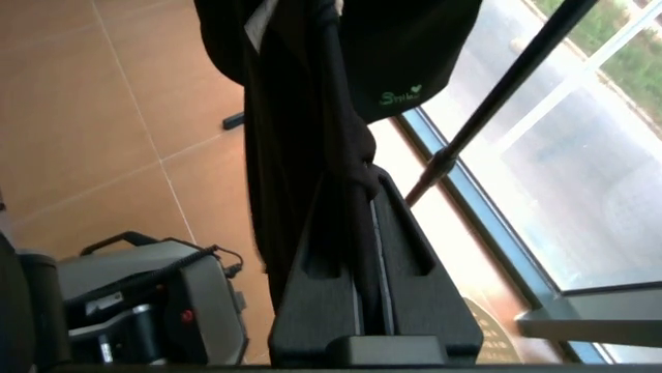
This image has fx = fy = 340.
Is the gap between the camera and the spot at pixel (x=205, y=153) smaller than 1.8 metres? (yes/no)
yes
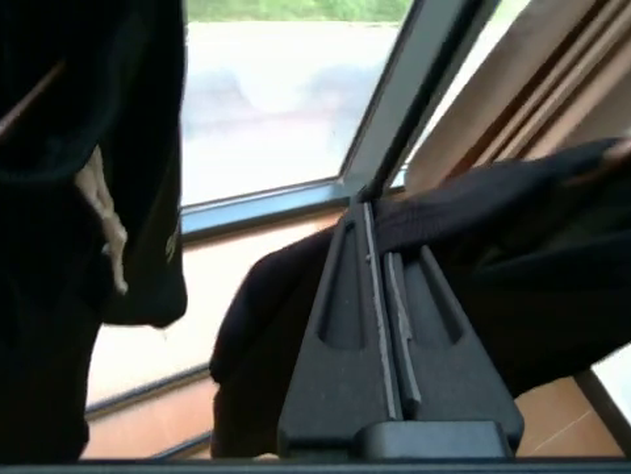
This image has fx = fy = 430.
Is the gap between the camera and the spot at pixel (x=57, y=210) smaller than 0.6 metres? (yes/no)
yes
